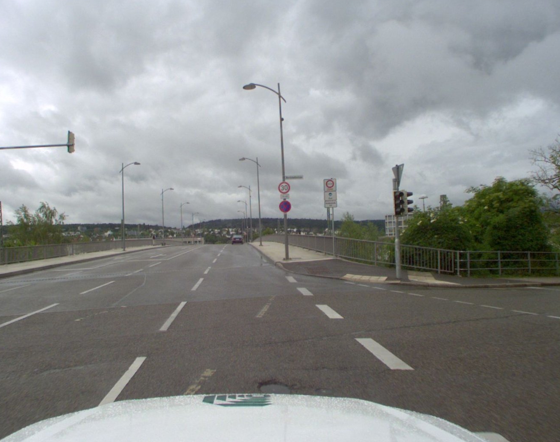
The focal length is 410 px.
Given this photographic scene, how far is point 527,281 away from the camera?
15809 mm

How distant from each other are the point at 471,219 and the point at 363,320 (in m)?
13.5

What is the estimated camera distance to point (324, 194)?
20.7 meters

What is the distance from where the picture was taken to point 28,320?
24.5 feet

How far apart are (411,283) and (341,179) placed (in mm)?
7620

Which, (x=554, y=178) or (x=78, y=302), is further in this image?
(x=554, y=178)

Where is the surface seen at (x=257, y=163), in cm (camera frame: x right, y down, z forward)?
(-254, -557, 4097)

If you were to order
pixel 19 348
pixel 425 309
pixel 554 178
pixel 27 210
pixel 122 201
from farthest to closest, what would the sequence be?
1. pixel 27 210
2. pixel 122 201
3. pixel 554 178
4. pixel 425 309
5. pixel 19 348

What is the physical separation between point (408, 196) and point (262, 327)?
31.2 ft

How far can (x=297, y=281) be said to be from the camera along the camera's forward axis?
14.0 meters

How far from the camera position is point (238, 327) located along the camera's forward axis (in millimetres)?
6815

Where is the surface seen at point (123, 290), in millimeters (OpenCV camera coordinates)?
(-4509, 1953, 11288)

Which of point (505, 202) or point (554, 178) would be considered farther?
point (554, 178)

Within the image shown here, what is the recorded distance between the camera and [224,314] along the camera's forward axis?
8078 mm

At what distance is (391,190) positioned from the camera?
49.1 ft

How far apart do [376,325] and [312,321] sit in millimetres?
1069

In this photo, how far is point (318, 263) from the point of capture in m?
18.5

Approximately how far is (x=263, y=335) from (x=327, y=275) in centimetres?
920

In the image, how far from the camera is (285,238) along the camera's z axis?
40.8 metres

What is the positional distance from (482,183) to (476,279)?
7.78 meters

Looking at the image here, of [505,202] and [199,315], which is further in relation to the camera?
[505,202]

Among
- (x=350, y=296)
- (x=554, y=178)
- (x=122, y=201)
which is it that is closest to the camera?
(x=350, y=296)

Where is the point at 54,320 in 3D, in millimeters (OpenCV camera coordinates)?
(-4352, 1879, 7421)
